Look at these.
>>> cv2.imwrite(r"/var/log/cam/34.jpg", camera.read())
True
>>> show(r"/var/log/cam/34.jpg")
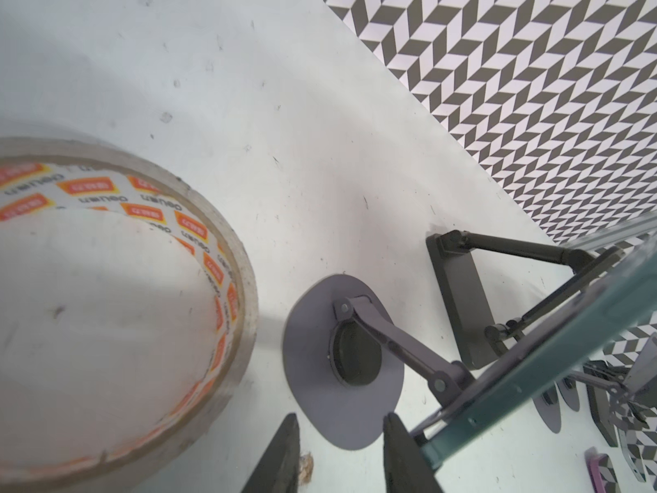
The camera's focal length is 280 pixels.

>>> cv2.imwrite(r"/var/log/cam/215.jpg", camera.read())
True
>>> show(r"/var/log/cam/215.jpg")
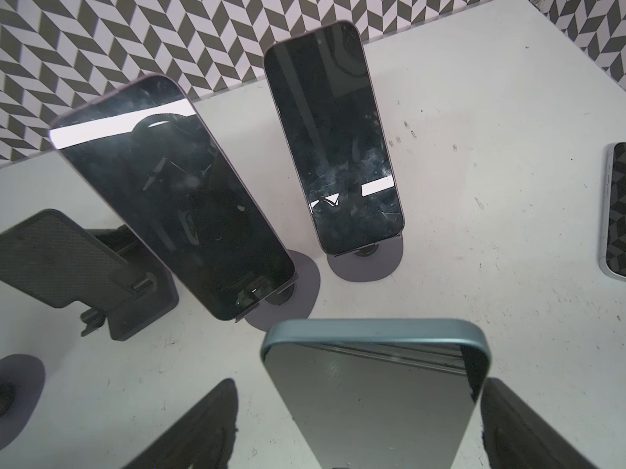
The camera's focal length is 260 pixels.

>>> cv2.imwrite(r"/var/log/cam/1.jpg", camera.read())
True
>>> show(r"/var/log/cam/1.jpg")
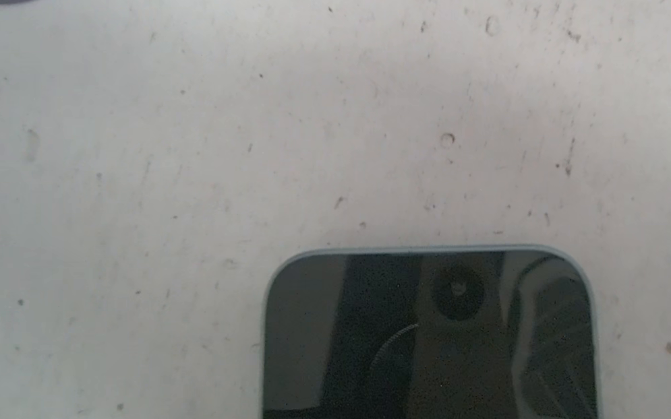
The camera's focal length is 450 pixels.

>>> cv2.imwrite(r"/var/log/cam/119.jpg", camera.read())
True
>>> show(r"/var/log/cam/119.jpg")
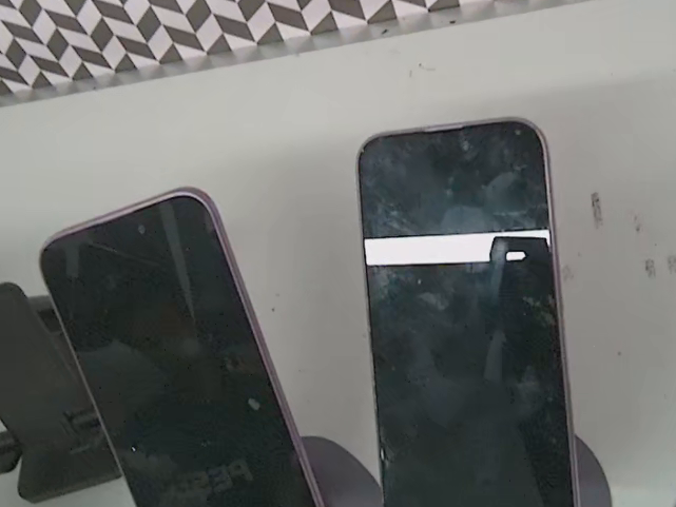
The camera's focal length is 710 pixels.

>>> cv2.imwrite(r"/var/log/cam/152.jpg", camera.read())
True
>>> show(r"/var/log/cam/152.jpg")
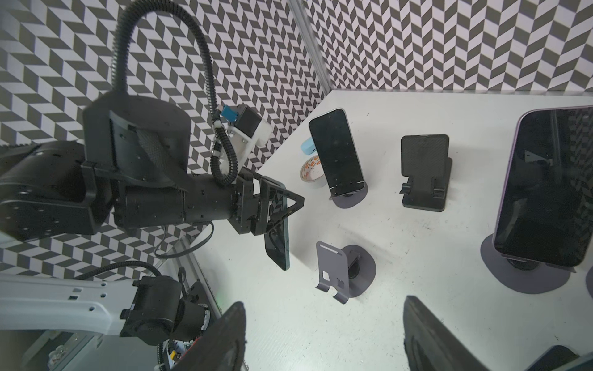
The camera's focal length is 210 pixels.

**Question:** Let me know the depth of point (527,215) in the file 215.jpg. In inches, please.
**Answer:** 9.2

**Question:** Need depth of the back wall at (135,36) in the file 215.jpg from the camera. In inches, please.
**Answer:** 15.4

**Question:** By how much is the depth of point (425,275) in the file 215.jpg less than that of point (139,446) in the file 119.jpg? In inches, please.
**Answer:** 1.4

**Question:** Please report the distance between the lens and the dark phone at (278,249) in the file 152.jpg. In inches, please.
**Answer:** 13.4

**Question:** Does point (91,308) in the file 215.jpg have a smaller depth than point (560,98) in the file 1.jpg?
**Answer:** No.

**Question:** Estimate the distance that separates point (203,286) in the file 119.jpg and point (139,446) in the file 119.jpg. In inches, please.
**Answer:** 2.6

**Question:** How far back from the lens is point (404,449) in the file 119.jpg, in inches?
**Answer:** 10.8

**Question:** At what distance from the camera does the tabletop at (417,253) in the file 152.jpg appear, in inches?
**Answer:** 13.1

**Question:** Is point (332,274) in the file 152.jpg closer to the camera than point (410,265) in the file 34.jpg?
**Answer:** No.

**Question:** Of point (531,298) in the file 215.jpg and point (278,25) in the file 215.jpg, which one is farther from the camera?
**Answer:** point (278,25) in the file 215.jpg

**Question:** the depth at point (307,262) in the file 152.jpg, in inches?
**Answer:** 16.1

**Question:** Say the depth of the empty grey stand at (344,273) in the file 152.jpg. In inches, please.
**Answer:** 11.8

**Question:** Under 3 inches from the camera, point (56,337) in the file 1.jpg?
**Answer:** No.

